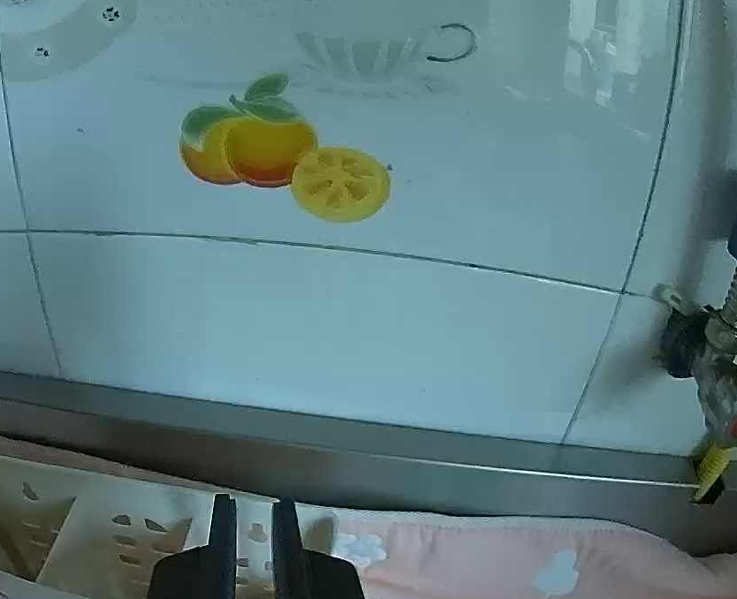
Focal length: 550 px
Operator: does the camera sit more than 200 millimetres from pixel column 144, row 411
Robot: Yes
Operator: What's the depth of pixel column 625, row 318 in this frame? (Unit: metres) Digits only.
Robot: 0.28
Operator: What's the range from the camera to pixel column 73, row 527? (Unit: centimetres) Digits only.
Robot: 22
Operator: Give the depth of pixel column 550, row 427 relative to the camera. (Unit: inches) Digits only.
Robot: 13
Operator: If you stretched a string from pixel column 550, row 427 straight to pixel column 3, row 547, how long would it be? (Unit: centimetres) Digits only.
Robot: 33
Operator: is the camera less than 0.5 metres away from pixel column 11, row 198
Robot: Yes
